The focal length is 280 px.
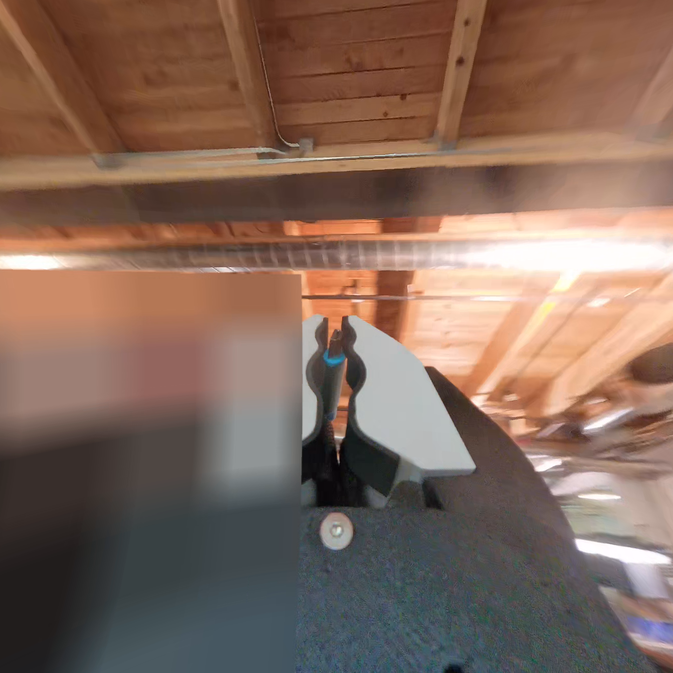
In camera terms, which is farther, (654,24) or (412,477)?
(654,24)

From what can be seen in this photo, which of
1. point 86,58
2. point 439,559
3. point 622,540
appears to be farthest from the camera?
point 86,58

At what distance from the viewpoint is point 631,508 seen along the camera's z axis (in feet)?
14.473

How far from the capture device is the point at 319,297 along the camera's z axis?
8.689 ft

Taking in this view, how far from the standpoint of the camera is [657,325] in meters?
2.853

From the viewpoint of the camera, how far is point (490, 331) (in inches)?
143.02

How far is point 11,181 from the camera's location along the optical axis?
2035 millimetres

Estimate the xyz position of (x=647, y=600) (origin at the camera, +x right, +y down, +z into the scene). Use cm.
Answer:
(70.5, 60.0, 64.1)

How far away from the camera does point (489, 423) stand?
0.075 meters

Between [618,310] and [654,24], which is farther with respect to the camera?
[618,310]

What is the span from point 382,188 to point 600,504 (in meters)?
6.336

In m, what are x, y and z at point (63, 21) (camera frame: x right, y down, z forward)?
(-1.662, -1.919, 1.722)

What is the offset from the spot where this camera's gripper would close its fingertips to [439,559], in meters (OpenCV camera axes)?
(0.017, 0.045, -0.098)

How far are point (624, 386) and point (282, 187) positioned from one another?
4514 mm

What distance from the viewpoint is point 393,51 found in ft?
5.666

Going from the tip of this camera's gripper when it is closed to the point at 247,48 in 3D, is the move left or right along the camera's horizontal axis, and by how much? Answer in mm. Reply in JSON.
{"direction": "left", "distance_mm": 499}

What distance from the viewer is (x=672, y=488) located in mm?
4284

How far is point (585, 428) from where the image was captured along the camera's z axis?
4070 millimetres

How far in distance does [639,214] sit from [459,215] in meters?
1.986

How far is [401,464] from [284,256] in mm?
2078

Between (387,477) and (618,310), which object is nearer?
(387,477)

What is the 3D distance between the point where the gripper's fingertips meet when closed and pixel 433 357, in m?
4.297

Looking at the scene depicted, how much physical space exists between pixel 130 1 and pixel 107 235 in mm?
1794

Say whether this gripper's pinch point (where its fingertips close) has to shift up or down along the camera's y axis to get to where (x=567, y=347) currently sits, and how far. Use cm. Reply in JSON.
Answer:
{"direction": "down", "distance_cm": 16.0}

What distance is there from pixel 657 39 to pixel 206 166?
282.7 cm

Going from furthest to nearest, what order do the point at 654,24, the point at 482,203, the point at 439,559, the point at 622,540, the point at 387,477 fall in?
the point at 654,24
the point at 482,203
the point at 622,540
the point at 387,477
the point at 439,559

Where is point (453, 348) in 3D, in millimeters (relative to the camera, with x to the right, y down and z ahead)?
(1655, 176, 3985)
